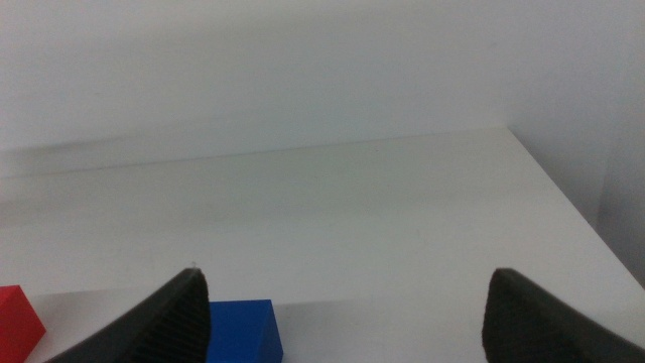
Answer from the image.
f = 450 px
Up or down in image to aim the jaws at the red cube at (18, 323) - Down
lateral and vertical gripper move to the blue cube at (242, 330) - 5.5cm left; 11.1cm down
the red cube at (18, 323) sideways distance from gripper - 24.0cm left
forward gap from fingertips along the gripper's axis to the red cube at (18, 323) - 18.9cm
